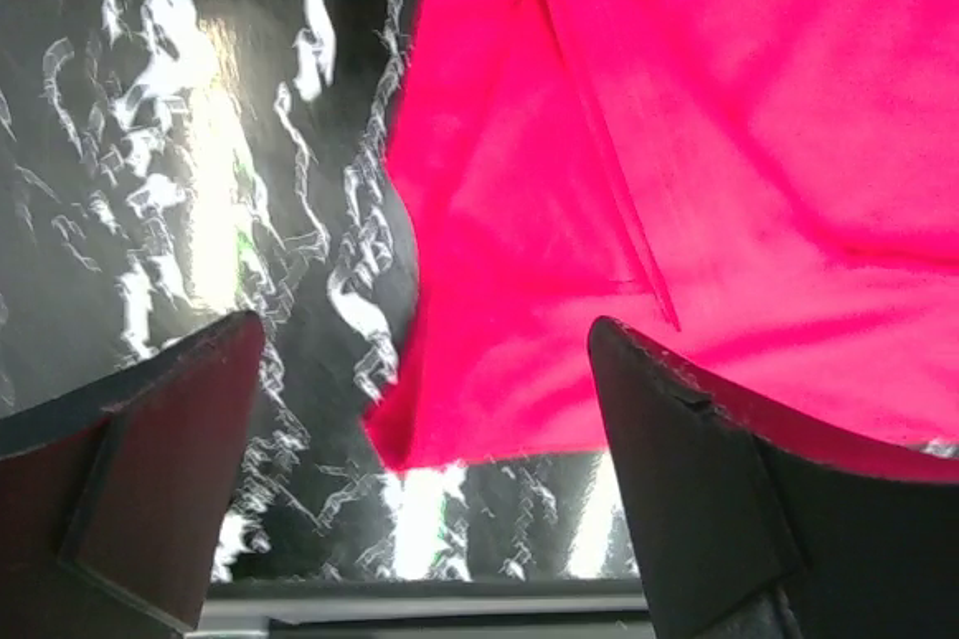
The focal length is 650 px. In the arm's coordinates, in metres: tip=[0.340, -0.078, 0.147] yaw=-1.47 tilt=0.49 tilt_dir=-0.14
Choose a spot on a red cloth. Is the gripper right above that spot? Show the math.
Red cloth: pixel (679, 118)
Where the gripper would land: (388, 173)
Offset right in the picture: about 0.124 m
Offset up in the picture: about 0.024 m
Picture right, in the arm's axes = (cos(yaw), sin(yaw)) = (cos(-1.47), sin(-1.47)) = (0.101, -0.995)
Picture up, in the arm's axes = (-sin(yaw), cos(yaw)) = (0.995, 0.101)
Move = offset right * picture right + offset up * picture up = 0.124 * (0.101, -0.995) + 0.024 * (0.995, 0.101) = (0.036, -0.121) m
Goal = tip + move = (0.340, -0.078) + (0.036, -0.121) = (0.376, -0.199) m
Length of the move = sqrt(0.036^2 + (-0.121)^2) = 0.126 m
Lined up (within 0.02 m)? 0.126 >= 0.02, so no
